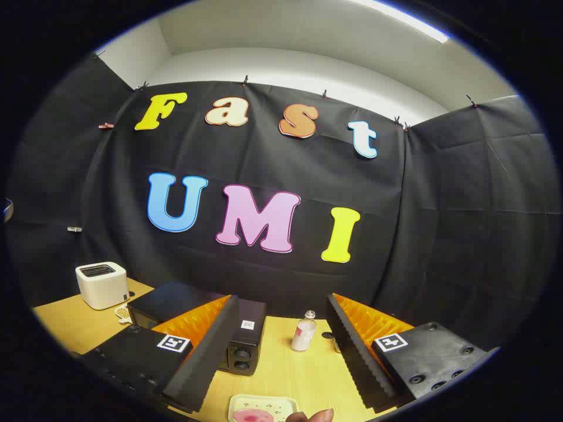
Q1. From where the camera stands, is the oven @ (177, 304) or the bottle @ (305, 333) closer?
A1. oven

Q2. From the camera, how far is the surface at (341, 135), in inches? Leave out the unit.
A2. 36.3

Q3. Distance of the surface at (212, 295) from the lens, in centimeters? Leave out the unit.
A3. 48.8

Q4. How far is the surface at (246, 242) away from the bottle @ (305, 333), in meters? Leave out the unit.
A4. 0.525

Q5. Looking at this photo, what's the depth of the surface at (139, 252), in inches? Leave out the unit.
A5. 31.1

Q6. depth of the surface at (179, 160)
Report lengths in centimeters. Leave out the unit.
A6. 84.3

